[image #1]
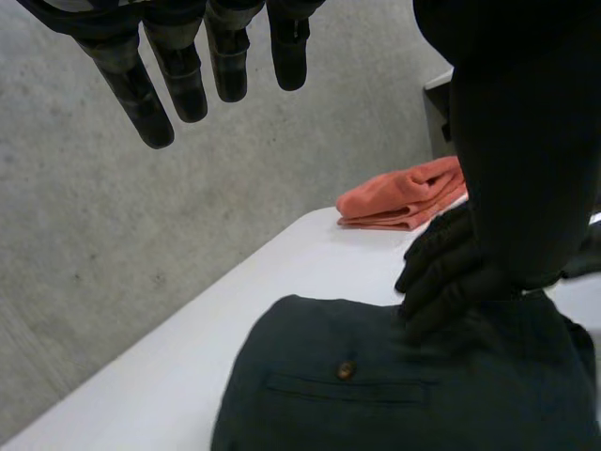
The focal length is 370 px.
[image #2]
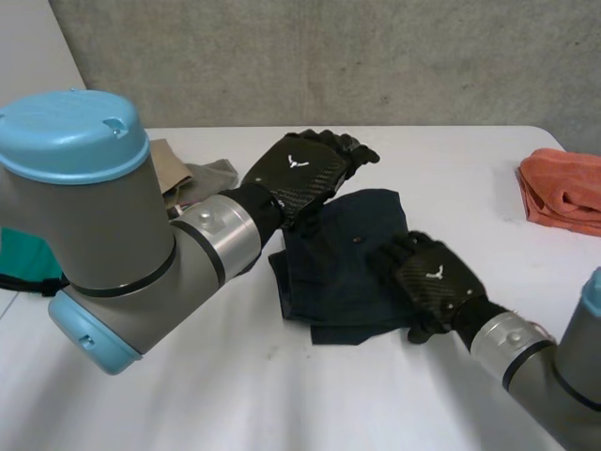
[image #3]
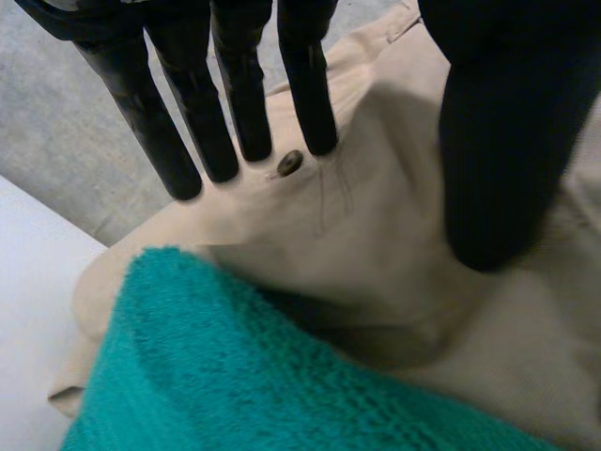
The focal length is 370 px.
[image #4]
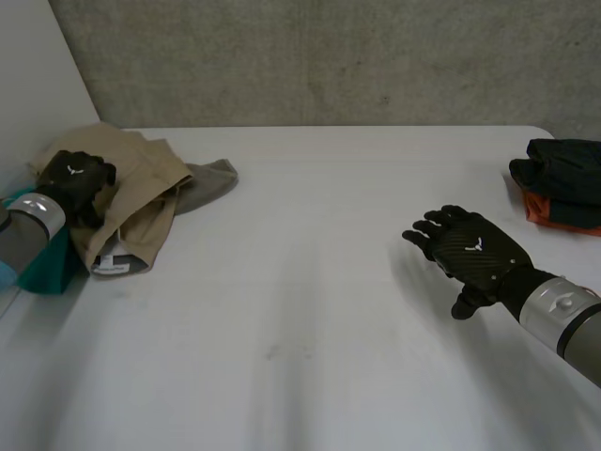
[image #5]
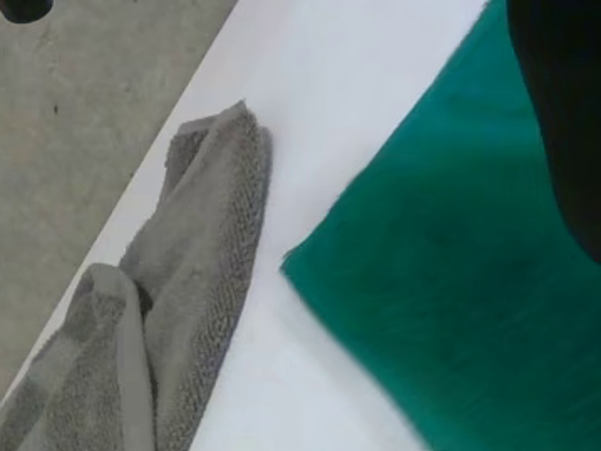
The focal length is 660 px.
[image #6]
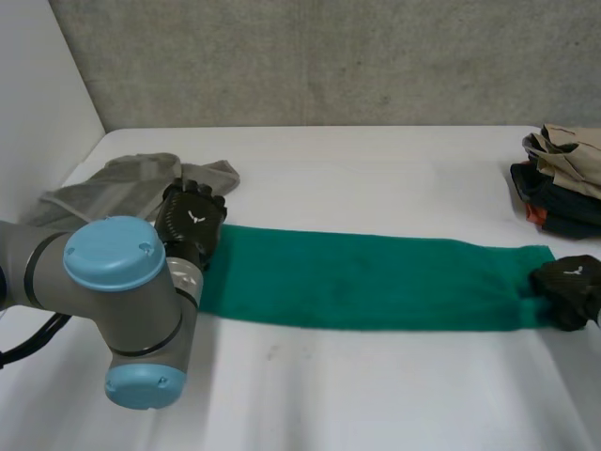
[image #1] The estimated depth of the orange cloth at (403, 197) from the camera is 598 millimetres.
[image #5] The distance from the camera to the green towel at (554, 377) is 181 millimetres.
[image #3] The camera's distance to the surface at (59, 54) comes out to 436 millimetres.
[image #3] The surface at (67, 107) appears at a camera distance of 451 millimetres.
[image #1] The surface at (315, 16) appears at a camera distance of 1105 millimetres.
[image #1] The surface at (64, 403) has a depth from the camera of 545 millimetres.
